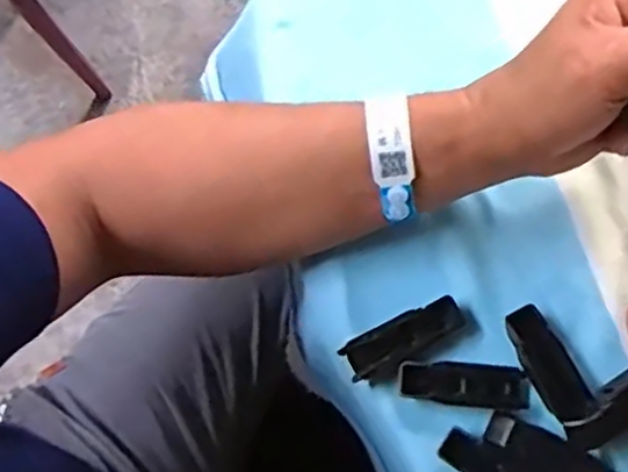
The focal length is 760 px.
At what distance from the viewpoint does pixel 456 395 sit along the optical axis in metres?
0.40

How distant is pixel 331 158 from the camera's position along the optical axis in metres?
0.38

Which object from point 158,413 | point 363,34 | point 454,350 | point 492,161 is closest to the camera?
point 492,161

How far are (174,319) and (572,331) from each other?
398 millimetres

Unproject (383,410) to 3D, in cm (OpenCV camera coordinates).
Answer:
(3.7, 9.4, 40.6)

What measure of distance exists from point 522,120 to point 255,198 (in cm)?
13.6

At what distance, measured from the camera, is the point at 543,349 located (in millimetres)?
400

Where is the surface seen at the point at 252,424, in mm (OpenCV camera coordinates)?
(-58, 177, 711)

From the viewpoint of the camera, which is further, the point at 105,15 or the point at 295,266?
the point at 105,15

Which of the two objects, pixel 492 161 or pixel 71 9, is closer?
pixel 492 161

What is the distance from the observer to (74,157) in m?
0.39

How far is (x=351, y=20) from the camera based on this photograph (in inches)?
18.59

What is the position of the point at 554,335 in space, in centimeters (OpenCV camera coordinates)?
(12.8, 5.3, 40.6)

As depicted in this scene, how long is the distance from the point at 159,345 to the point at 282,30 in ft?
1.13

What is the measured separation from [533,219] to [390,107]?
0.12 meters

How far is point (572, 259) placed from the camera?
42.1cm

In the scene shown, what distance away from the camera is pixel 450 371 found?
40.1 cm

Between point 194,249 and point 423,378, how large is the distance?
0.14m

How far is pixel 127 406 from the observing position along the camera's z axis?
26.72 inches

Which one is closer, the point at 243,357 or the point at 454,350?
the point at 454,350

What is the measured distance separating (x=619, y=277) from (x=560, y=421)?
9.4 cm

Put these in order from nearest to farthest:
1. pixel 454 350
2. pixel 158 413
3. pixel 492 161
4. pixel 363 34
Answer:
pixel 492 161
pixel 454 350
pixel 363 34
pixel 158 413

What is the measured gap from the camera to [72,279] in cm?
40.2
